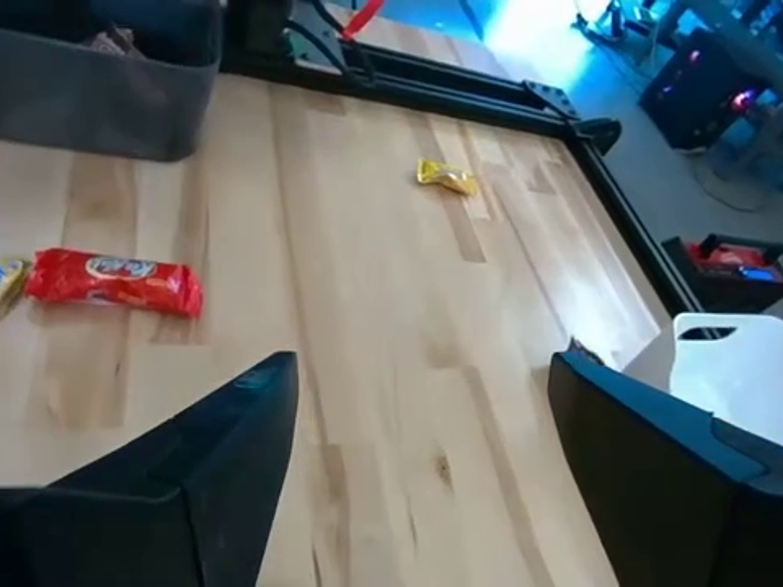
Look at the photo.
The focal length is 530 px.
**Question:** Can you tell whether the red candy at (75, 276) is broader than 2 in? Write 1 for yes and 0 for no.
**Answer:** 0

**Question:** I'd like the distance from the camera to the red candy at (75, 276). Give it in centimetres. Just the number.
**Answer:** 28.1

